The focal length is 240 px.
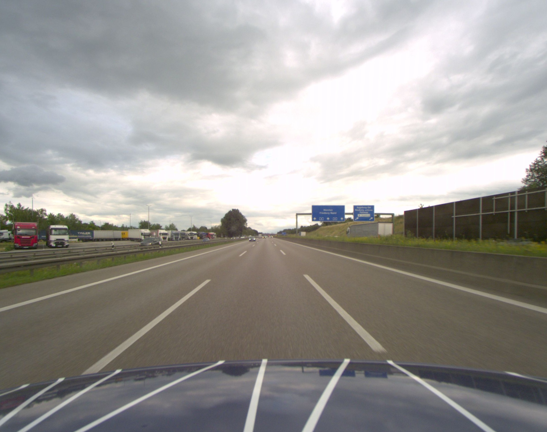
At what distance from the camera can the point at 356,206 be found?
65.5 metres

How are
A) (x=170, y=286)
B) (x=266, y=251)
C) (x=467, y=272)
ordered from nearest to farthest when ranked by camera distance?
(x=467, y=272) < (x=170, y=286) < (x=266, y=251)

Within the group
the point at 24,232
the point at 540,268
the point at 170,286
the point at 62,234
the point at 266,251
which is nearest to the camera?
the point at 540,268

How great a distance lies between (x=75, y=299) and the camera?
6515 millimetres

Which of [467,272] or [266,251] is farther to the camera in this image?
[266,251]

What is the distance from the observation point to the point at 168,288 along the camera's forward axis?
7876mm

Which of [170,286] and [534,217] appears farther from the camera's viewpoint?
[534,217]

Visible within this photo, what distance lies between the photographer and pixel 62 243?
127 feet

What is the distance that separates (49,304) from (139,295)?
6.94ft

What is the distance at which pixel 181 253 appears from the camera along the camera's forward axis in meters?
24.5

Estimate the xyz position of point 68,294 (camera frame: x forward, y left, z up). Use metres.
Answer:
(7.12, 6.37, -2.43)

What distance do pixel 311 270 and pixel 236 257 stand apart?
8512 mm

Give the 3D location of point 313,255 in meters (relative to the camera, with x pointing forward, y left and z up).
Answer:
(18.35, -2.95, -3.05)

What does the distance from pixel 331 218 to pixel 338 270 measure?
55.7 m

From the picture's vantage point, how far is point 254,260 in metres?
15.7

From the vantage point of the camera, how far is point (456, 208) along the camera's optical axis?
42.1 m

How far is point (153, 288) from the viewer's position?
790 cm

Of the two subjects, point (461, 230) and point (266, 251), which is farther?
point (461, 230)

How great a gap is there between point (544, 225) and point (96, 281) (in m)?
42.8

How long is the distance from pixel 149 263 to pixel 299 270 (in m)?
10.3

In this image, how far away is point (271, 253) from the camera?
21.2 meters

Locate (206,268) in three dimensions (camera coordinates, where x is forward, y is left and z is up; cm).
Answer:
(1278, 364, -282)

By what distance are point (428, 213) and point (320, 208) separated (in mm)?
24207
